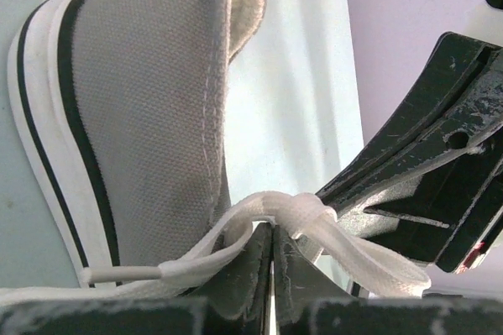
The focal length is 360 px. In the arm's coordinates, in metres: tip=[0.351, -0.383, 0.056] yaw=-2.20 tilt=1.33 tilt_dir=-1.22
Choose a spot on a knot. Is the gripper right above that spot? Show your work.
Knot: pixel (304, 207)
Where the gripper would land: (172, 227)
Error right in the picture ≈ -0.026 m (as if seen from straight overhead; perspective puts the point's pixel right of the landing spot)
Error up in the picture ≈ 0.009 m
Picture right, in the arm's axes = (cos(yaw), sin(yaw)) = (cos(-2.20), sin(-2.20)) = (-0.589, -0.808)
Picture up, in the arm's axes = (-sin(yaw), cos(yaw)) = (0.808, -0.589)
Move = error right * picture right + error up * picture up = -0.026 * (-0.589, -0.808) + 0.009 * (0.808, -0.589) = (0.023, 0.016) m
Goal = tip + move = (0.351, -0.383) + (0.023, 0.016) = (0.374, -0.367) m
Distance to move = sqrt(0.023^2 + 0.016^2) = 0.028 m
Lined up (within 0.02 m)? 0.028 >= 0.02, so no
